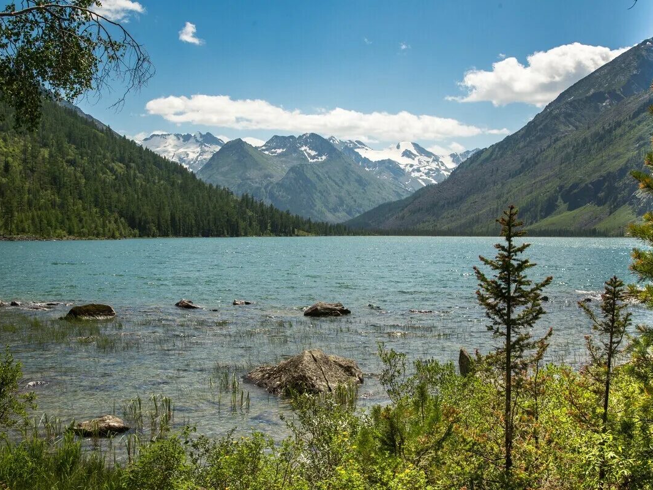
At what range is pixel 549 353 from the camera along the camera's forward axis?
26600mm

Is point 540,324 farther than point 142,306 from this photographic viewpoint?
No

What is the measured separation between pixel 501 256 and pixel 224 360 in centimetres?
1972

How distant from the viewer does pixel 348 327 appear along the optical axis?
34794 millimetres

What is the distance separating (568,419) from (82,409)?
16057 mm

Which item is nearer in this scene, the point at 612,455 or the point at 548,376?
the point at 612,455

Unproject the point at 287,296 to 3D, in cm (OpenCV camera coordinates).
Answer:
(-455, 609, 5309)

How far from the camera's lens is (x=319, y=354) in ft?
66.1

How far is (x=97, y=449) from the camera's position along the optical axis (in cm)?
1286

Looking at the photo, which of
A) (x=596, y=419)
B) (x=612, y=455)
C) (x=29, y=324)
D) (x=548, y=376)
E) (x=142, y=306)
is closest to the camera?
(x=612, y=455)

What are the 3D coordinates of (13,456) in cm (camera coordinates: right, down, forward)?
(-712, 480, 1019)

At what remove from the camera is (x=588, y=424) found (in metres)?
9.85

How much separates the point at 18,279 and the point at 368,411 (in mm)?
66297

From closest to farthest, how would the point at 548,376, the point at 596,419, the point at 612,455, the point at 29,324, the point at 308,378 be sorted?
the point at 612,455 < the point at 596,419 < the point at 548,376 < the point at 308,378 < the point at 29,324

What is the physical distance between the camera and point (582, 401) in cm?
1197

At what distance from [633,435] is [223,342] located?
956 inches

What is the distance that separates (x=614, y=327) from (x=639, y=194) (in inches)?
113

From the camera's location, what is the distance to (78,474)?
1032cm

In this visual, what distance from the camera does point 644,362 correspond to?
26.8ft

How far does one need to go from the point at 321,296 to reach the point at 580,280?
46.6m

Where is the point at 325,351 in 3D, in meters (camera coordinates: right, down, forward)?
(-0.08, 6.35, 26.97)

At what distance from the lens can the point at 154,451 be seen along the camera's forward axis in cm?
857
